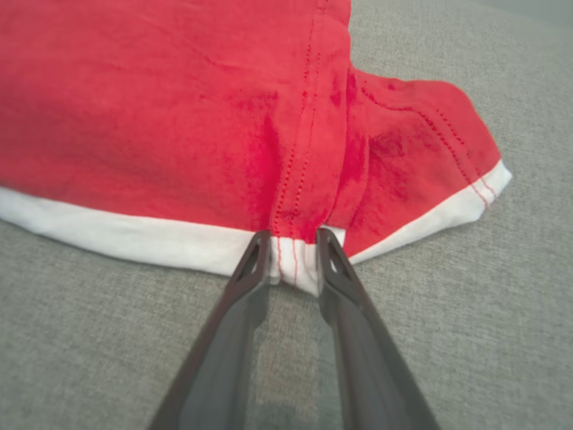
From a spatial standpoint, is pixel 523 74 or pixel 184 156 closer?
pixel 184 156

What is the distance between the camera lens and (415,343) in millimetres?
101

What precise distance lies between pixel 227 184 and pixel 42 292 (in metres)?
0.077

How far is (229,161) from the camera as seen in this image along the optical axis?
105 millimetres

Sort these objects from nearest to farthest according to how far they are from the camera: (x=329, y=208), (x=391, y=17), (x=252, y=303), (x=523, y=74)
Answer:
(x=252, y=303), (x=329, y=208), (x=523, y=74), (x=391, y=17)

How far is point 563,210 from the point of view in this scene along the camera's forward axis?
131mm

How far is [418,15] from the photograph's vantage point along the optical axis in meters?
0.222

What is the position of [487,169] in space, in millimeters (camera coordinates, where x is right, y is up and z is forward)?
(76, 17, 110)

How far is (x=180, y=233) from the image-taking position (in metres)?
0.104

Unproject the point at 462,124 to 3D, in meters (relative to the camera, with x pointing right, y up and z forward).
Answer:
(0.066, 0.034, 0.110)

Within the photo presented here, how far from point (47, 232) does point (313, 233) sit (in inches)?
3.84

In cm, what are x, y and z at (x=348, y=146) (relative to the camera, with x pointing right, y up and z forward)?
(2.3, 2.5, 11.0)

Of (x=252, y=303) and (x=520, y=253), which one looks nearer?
(x=252, y=303)

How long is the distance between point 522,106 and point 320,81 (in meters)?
0.133

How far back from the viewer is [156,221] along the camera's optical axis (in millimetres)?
104

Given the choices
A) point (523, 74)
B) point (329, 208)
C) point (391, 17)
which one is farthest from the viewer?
point (391, 17)

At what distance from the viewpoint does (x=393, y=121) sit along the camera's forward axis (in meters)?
0.113

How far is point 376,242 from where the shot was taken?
0.105 metres

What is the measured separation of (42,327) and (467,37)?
0.955 feet

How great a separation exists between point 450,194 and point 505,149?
0.067 m

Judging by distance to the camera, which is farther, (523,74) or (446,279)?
(523,74)

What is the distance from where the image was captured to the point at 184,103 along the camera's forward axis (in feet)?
0.360

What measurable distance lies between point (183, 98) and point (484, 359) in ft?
0.468
